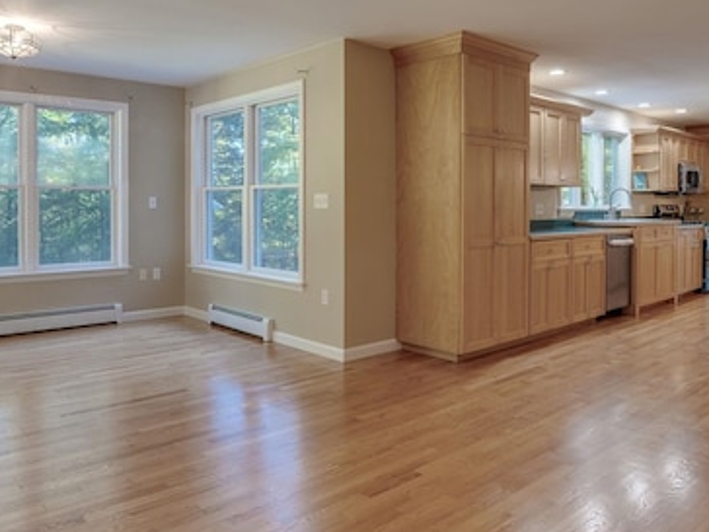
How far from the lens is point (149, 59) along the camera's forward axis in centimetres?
496

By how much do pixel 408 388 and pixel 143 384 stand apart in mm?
1744

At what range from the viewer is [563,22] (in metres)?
4.07

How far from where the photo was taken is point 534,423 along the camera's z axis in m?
3.43

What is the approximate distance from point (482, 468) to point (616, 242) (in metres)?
4.29

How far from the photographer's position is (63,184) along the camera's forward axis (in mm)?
5562

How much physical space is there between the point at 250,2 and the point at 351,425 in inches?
100

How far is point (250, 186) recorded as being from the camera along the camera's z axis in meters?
5.54

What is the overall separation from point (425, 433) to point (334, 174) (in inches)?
84.7

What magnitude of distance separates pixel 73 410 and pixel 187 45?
2.78 m

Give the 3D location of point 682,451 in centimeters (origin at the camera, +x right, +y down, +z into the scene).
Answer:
(156, 88, 311)

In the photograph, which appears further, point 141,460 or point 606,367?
point 606,367

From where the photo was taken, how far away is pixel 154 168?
610 centimetres

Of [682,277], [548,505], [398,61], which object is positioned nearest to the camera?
[548,505]

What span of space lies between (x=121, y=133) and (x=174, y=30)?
2.07 meters

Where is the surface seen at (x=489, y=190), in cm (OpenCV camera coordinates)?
(105, -61, 481)

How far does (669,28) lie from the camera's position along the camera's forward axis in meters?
4.23

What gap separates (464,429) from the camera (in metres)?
3.33

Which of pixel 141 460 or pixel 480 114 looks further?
pixel 480 114

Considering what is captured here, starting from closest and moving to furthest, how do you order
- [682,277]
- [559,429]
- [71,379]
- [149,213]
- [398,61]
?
[559,429] < [71,379] < [398,61] < [149,213] < [682,277]

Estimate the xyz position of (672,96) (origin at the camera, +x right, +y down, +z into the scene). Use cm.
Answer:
(352, -191, 689)

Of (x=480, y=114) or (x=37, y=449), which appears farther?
(x=480, y=114)

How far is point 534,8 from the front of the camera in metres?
3.79
